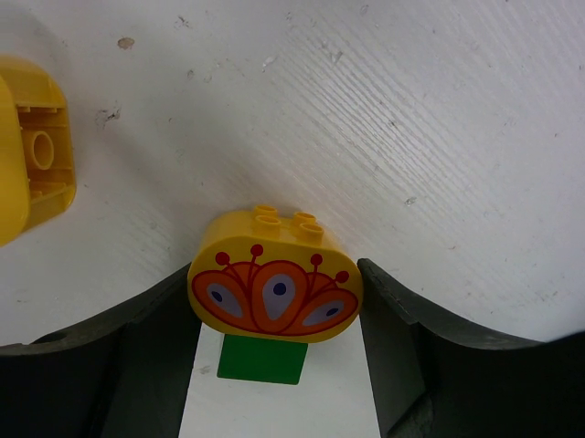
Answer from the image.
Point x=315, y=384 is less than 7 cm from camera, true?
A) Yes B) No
B) No

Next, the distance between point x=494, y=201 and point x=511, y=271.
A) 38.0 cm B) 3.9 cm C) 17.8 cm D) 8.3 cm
B) 3.9 cm

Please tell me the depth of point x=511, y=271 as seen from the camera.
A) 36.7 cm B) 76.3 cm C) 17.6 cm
C) 17.6 cm

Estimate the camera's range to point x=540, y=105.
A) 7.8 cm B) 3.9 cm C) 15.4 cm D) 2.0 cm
C) 15.4 cm

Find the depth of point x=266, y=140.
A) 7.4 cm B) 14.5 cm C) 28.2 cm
B) 14.5 cm

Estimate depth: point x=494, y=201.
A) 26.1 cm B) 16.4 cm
B) 16.4 cm

